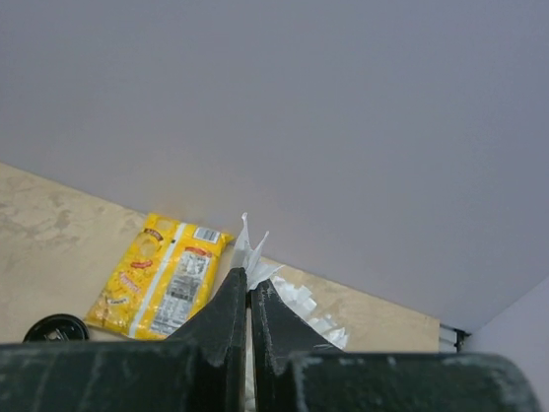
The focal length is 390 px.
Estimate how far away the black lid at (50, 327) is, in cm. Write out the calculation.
Actual span: about 7.6 cm
Edges: (31, 328), (85, 326)
Apparent span = sqrt((85 - 31)^2 + (328 - 326)^2) = 54 px
Depth = focal length * actual span / apparent span = 390 * 7.6 / 54 = 54.9 cm
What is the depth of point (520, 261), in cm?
53.4
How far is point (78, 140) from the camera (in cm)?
67.2
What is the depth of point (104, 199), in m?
0.767
